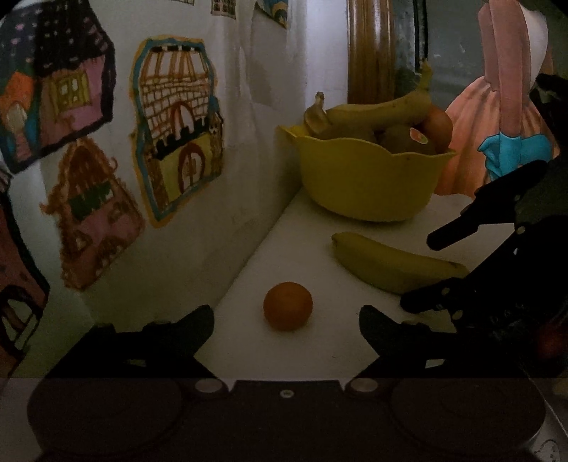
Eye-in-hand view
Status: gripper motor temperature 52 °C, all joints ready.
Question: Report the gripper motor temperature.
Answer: The gripper motor temperature is 52 °C.

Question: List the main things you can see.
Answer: Orange ball-like object, yellow bowl of fruit, yellow-green curved object, house drawings, black grippers

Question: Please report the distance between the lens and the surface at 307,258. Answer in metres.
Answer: Depth: 0.241m.

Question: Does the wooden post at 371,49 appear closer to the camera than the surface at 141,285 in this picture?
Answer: No.

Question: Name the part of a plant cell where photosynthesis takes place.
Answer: The chloroplast

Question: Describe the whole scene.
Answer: A black gripper faces a small round orange object on a pale surface. Behind it are a yellow bowl of fruit and a curved yellow-green object, with another black mechanical gripper at the right. Colourful drawings of houses decorate the pale surface on the left.

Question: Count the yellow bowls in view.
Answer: One

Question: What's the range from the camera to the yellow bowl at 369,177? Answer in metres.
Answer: I'd say 0.233m.

